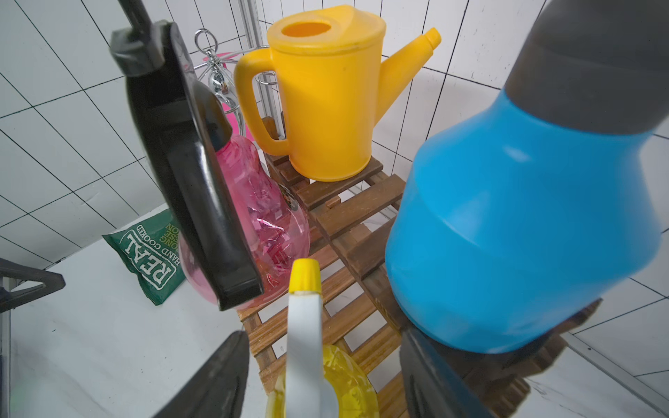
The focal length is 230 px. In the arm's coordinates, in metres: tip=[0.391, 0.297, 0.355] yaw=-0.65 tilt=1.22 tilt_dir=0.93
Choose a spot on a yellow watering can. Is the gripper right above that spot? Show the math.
Yellow watering can: at (326, 100)
Going straight down, the gripper lands at: (326, 342)
Offset right in the image ≈ -0.001 m
Offset up in the image ≈ 0.161 m
Image right, in the arm's axes = (cos(yaw), sin(yaw)) = (cos(-0.65), sin(-0.65)) = (0.796, -0.605)
Image up, in the arm's axes = (-sin(yaw), cos(yaw)) = (0.605, 0.796)
Move = offset right × image right + offset up × image up = -0.001 × (0.796, -0.605) + 0.161 × (0.605, 0.796) = (0.097, 0.129) m
Goal = tip + move = (0.391, 0.297) + (0.097, 0.129) = (0.488, 0.426) m
Distance to move = √(0.097² + 0.129²) = 0.161 m
Lined up (within 0.02 m)? 0.161 ≥ 0.02, so no
